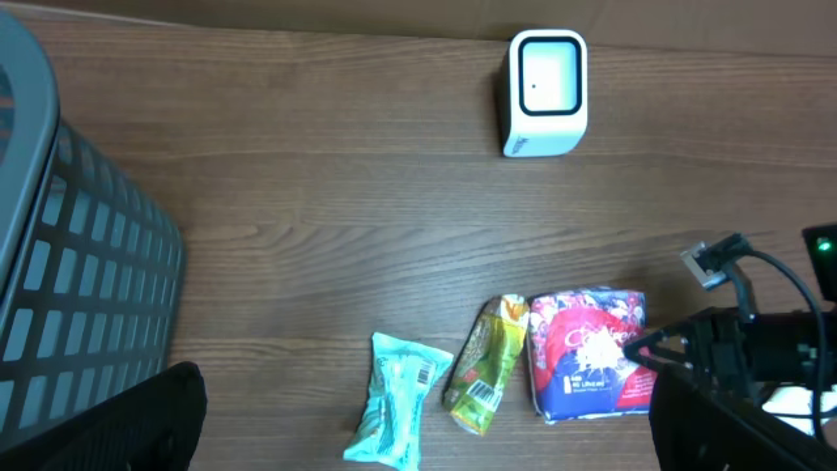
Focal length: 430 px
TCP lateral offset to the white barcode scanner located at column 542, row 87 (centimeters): right 13.2
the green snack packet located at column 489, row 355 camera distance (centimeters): 42.8
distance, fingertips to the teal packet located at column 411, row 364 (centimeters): 35.0
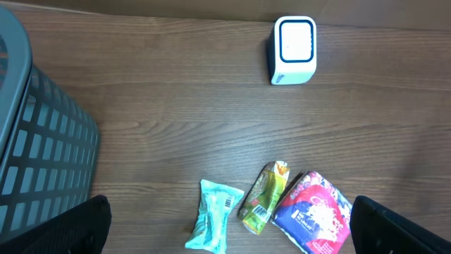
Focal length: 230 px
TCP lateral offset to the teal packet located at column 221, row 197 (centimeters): left 1.1
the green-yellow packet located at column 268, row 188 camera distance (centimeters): 42.3
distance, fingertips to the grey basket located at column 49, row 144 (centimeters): 28.1
